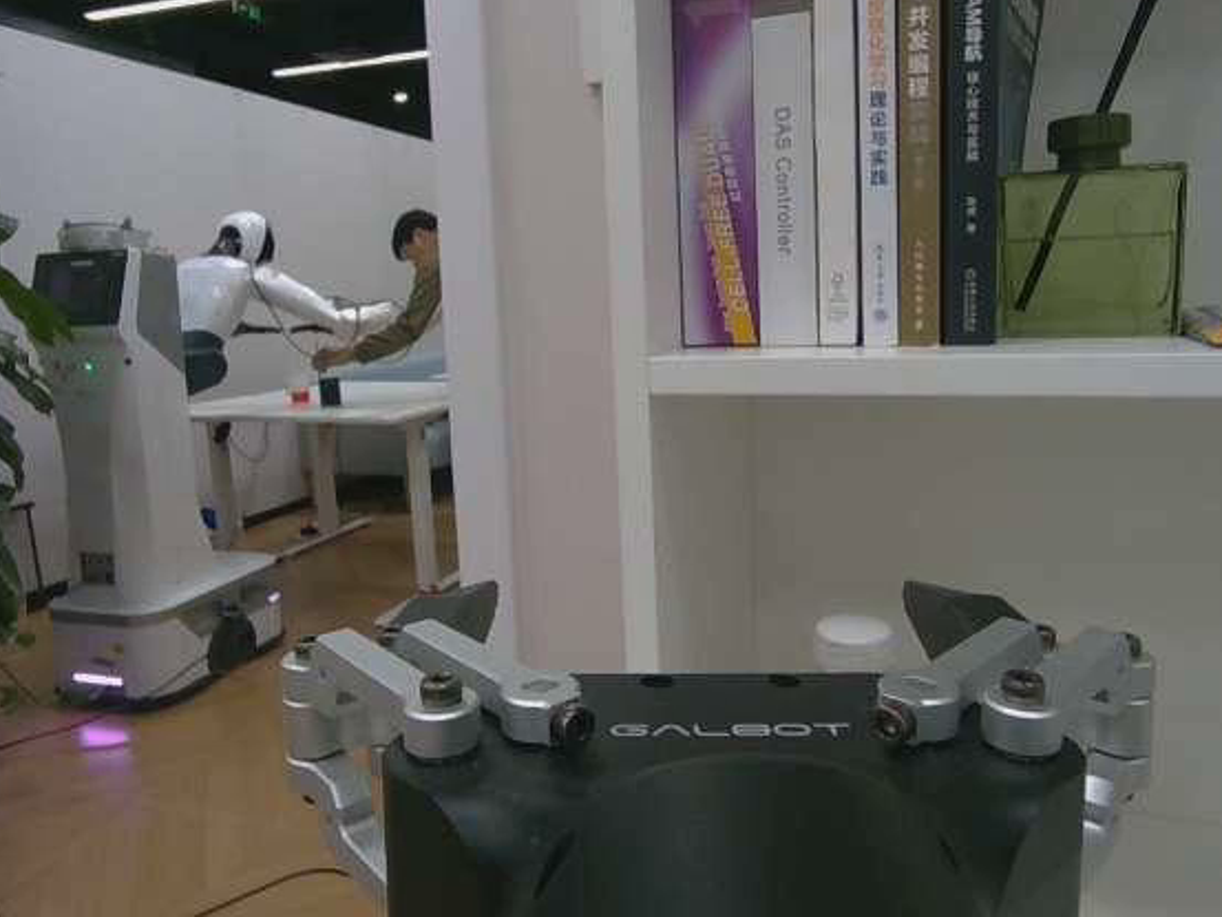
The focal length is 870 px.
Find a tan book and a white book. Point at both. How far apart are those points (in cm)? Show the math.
Tan book: at (922, 49), depth ≈ 41.6 cm
White book: at (783, 122), depth ≈ 44.7 cm
Gap in the image plane ≈ 6.8 cm
Depth gap = 44.7 − 41.6 = 3.1 cm
Total distance = √(gap in the image plane² + depth gap²) = √(6.8² + 3.1²) = 7.5 cm
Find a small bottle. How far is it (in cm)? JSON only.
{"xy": [1108, 281], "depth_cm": 45.7}
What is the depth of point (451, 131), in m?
0.704
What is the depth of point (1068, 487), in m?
0.597
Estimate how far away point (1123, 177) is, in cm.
44.7
